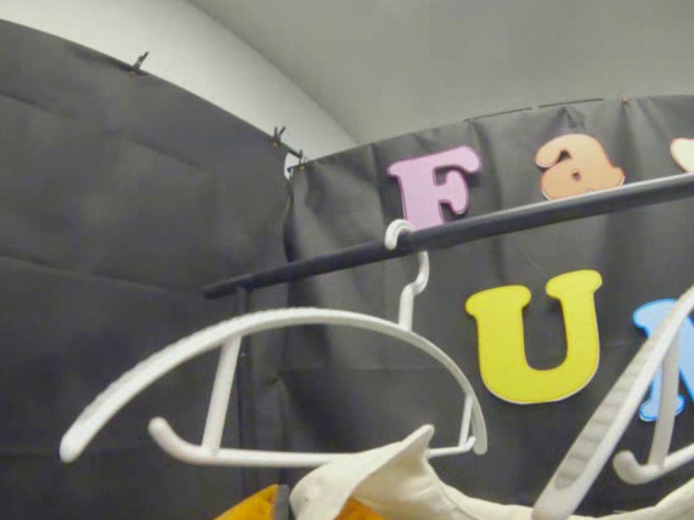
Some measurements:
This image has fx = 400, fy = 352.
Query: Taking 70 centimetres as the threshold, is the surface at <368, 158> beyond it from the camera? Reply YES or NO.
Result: YES
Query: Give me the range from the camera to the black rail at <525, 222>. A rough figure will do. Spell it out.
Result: Twenty-four centimetres
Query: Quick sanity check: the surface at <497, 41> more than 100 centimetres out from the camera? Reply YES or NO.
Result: YES
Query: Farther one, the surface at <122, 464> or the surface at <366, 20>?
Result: The surface at <366, 20>
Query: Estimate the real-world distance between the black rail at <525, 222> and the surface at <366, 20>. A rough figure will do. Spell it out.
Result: One hundred ninety centimetres
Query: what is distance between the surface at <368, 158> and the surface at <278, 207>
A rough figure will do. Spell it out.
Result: Thirty-two centimetres
